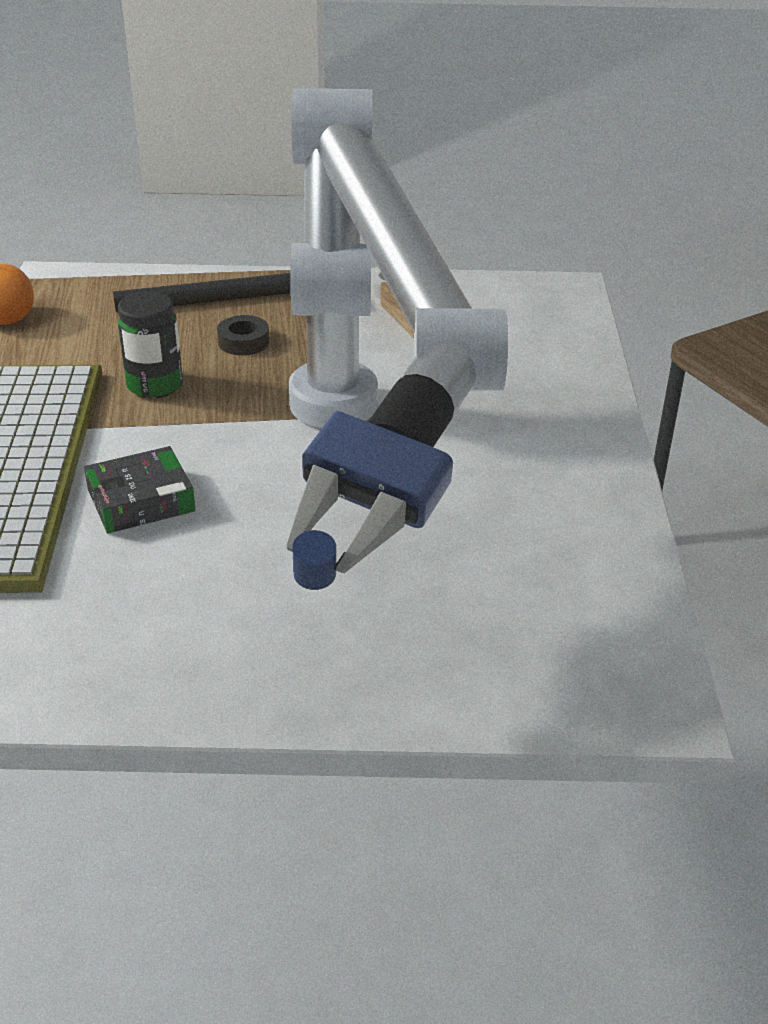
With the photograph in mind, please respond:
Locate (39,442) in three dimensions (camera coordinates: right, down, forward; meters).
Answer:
(-0.339, -0.068, 1.202)

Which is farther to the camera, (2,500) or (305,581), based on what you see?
(2,500)

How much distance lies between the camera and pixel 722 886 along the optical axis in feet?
6.05

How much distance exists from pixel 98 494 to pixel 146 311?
0.741 ft

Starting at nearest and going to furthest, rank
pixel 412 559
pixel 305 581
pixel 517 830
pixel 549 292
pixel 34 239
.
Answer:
1. pixel 305 581
2. pixel 412 559
3. pixel 549 292
4. pixel 517 830
5. pixel 34 239

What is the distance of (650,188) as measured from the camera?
3.89 meters

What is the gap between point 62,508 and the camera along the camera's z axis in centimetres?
113.2

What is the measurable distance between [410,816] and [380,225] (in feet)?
3.68

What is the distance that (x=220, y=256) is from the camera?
3.47m

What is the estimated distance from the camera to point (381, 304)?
4.803 ft

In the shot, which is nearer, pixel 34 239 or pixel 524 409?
pixel 524 409

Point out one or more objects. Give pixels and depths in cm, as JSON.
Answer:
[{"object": "jar", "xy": [150, 344], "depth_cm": 125.2}]

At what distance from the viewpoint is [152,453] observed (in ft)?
3.84

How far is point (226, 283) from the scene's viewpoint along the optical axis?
145.4 centimetres

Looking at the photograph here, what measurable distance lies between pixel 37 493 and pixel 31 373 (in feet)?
0.71

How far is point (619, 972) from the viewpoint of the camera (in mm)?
1729

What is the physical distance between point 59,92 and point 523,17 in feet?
6.79

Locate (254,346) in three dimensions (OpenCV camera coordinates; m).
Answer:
(-0.145, -0.185, 1.368)
